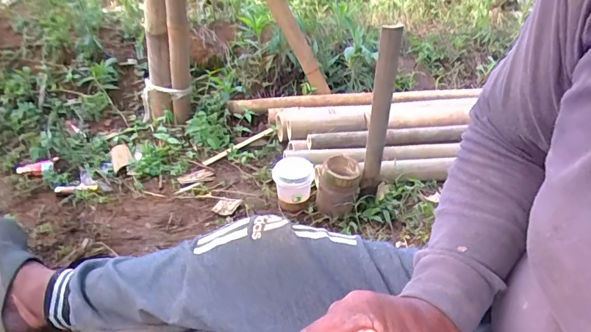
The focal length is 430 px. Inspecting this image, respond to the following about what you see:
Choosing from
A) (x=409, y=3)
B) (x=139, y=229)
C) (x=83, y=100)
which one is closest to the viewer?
(x=139, y=229)

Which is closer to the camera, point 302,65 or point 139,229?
point 139,229

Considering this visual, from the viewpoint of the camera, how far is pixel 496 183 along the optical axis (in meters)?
0.363

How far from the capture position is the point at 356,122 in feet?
3.817

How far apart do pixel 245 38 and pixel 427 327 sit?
4.482 feet

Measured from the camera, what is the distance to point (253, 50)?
1.482 metres

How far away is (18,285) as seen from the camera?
646 mm

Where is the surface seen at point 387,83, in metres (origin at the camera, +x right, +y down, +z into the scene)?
(0.171, -0.153, 0.797)

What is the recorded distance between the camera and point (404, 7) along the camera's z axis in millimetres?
1786

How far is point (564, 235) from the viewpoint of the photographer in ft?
0.789

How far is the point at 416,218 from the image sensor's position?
3.032 ft

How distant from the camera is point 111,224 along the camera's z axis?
2.982 ft

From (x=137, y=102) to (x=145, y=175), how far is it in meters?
0.400

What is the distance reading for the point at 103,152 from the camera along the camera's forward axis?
44.08 inches

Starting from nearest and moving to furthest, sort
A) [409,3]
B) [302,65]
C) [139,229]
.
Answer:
[139,229] → [302,65] → [409,3]

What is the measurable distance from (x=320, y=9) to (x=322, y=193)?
123.7 cm

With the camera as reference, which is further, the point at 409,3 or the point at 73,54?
the point at 409,3

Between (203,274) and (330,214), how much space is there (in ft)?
1.417

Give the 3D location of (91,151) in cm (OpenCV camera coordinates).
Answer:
(-52.7, -3.7, 111.4)

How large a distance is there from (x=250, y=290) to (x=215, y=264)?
73 millimetres

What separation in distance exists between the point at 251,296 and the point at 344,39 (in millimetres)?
1204

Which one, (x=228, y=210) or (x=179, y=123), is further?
(x=179, y=123)

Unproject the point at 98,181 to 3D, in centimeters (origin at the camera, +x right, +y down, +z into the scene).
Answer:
(-46.9, 3.8, 102.4)
